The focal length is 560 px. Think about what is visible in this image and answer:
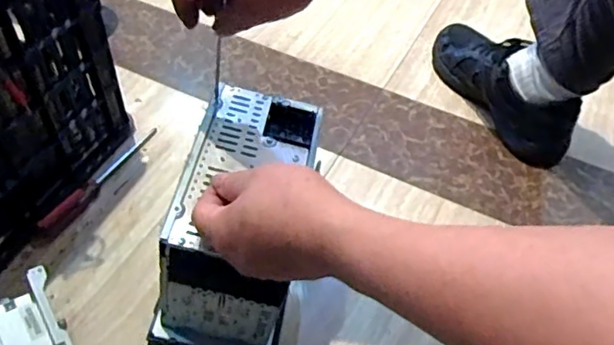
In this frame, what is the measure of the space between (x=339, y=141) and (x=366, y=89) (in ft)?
0.377

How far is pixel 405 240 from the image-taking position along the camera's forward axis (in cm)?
28.7

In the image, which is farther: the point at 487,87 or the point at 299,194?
the point at 487,87

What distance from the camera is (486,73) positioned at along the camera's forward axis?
2.459ft

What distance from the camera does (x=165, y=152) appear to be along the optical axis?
29.42 inches

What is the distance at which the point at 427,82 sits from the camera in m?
0.850

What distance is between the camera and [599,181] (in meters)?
0.723

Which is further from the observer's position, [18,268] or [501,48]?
[501,48]

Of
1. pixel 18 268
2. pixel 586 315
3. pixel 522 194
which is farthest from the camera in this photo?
pixel 522 194

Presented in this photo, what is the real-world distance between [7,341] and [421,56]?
68.1 centimetres

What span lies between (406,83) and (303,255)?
0.567 metres

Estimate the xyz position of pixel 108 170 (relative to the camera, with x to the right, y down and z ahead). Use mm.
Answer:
(-253, -2, 712)

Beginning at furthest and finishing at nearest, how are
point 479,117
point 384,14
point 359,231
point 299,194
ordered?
point 384,14, point 479,117, point 299,194, point 359,231

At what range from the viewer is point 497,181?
28.58 inches

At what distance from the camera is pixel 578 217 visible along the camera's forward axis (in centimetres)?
69.3

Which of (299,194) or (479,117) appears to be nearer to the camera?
(299,194)

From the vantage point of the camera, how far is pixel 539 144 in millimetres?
712

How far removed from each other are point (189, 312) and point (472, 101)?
0.528 m

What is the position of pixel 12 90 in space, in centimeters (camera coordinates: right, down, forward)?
(-28.3, -7.9, 53.7)

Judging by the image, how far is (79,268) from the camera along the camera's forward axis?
63.1 cm

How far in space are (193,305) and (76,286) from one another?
0.651 feet

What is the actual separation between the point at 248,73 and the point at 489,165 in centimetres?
37.7

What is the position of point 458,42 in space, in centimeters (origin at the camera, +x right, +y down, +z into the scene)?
(22.4, -19.3, 82.7)
